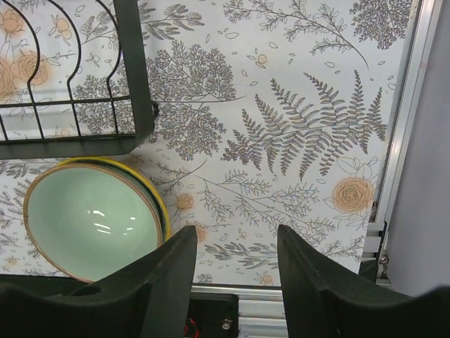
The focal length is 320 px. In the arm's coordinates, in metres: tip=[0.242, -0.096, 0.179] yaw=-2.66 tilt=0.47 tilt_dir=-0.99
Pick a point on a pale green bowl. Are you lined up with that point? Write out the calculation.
Pale green bowl: at (92, 223)
Where the gripper would land: (247, 141)
Offset right in the image ≈ -0.147 m
Offset up in the image ≈ -0.071 m
Image right, in the arm's axes = (cos(yaw), sin(yaw)) = (cos(-2.66), sin(-2.66)) = (-0.886, -0.463)
Image up, in the arm's axes = (-sin(yaw), cos(yaw)) = (0.463, -0.886)
Move = offset right * image right + offset up * image up = -0.147 * (-0.886, -0.463) + (-0.071) * (0.463, -0.886) = (0.097, 0.131) m
Target = tip + move = (0.242, -0.096) + (0.097, 0.131) = (0.339, 0.035) m
Distance to move = sqrt(0.097^2 + 0.131^2) = 0.163 m
Lined up (within 0.02 m)? 0.163 >= 0.02, so no
